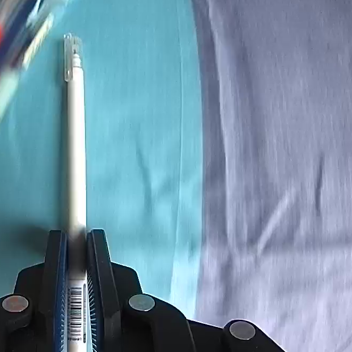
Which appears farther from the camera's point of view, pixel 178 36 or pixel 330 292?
pixel 178 36

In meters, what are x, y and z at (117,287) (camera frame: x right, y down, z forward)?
(-0.015, 0.031, 0.088)

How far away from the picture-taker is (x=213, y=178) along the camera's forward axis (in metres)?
0.144

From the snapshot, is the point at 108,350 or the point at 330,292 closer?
the point at 108,350

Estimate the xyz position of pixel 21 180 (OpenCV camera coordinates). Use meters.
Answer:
(-0.067, 0.003, 0.131)

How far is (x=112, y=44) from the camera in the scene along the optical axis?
0.154 metres

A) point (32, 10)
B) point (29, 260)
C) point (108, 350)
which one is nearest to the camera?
point (108, 350)

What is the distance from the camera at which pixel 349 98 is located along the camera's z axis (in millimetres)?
168

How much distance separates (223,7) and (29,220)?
15.2cm

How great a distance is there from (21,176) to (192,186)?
75mm

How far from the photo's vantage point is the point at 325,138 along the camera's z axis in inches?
6.23

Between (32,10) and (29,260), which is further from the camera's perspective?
(32,10)

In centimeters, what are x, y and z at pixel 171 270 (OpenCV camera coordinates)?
(0.0, 3.9, 13.1)

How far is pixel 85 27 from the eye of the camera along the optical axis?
0.508 feet

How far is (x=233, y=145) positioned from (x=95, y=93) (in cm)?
6.8

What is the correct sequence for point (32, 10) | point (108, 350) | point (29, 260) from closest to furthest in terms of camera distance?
point (108, 350)
point (29, 260)
point (32, 10)

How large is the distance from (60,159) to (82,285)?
56 millimetres

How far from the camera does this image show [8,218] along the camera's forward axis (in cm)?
12.6

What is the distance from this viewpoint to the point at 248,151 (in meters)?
0.150

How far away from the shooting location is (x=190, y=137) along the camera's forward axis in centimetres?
14.7

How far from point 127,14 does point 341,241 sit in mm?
160

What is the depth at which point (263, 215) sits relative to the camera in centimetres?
14.3

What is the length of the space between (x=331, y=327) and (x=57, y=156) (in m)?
0.155
